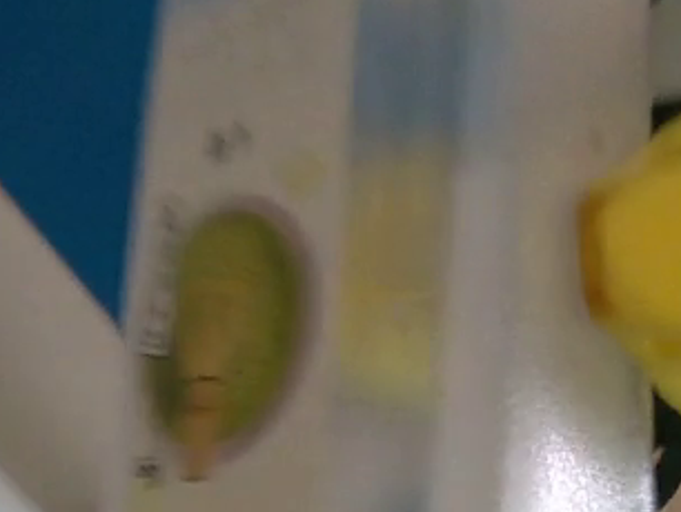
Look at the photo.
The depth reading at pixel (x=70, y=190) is 65.7 centimetres.
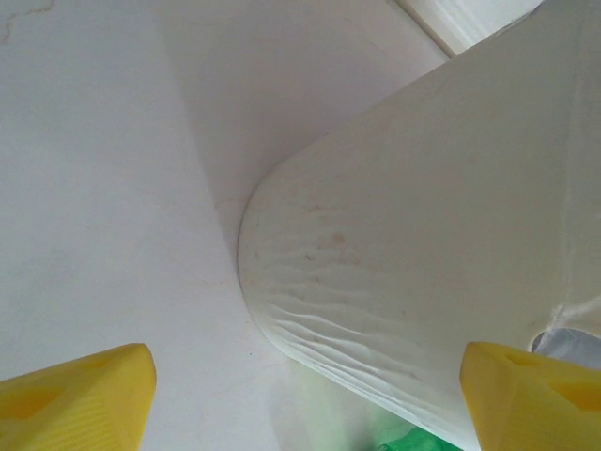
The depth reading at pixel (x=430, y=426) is 17.4 centimetres.
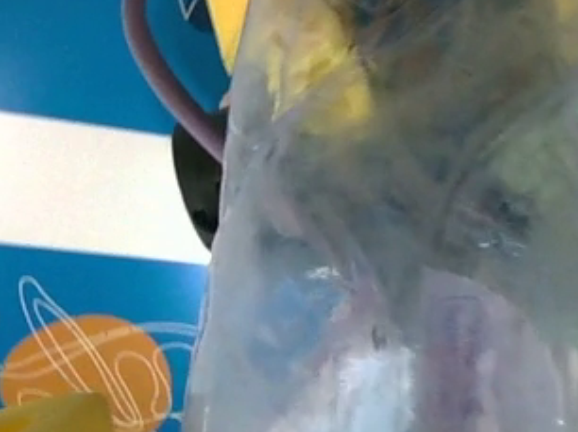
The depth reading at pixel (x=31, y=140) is 67.0 centimetres.
